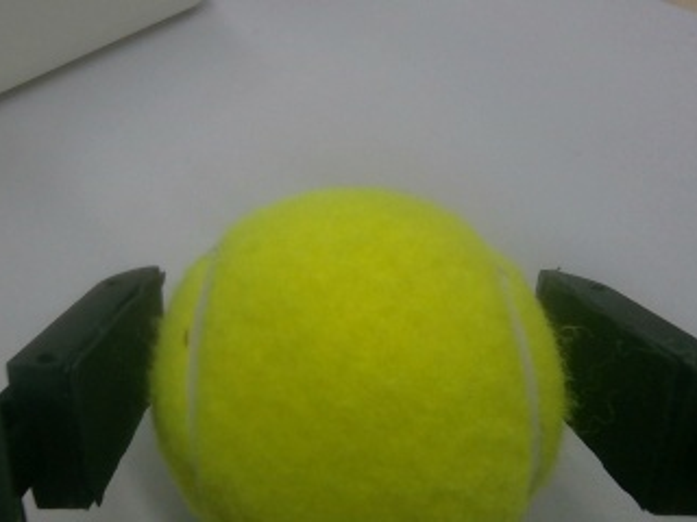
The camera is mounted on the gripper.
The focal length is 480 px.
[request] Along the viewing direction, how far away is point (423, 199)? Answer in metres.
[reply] It's 0.160 metres away.
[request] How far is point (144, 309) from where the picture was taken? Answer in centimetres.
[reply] It's about 7.6 centimetres away.
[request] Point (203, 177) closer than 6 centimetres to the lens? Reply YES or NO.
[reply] NO
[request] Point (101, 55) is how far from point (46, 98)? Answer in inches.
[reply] Around 1.3 inches.
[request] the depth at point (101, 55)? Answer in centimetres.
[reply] 19.2 centimetres from the camera.
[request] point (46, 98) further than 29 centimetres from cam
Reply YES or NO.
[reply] NO
